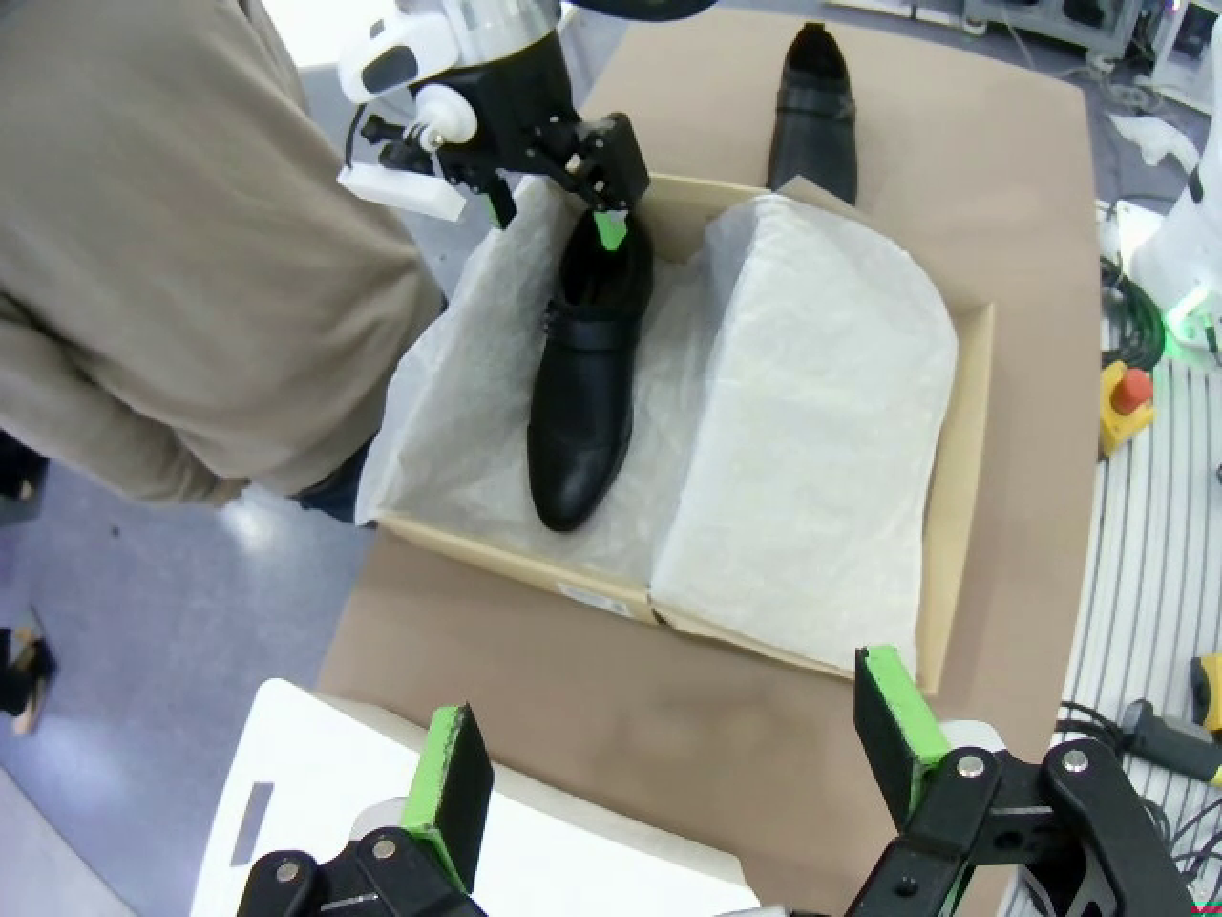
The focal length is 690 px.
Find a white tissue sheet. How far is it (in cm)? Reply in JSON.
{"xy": [791, 549], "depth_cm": 45.5}
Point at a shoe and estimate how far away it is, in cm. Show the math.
Pixel: (579, 434)
Endpoints: (541, 365), (631, 379)
Size in pixels = √((631 - 541)² + (379 - 365)²) = 91 px
Actual size ≈ 7.4 cm
Depth = focal length × actual size / size in pixels = 690 × 7.4 / 91 = 56.1 cm
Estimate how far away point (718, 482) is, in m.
0.440
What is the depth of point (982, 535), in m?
0.506
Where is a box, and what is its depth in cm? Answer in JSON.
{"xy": [676, 211], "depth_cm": 56.5}
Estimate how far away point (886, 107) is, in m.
0.669
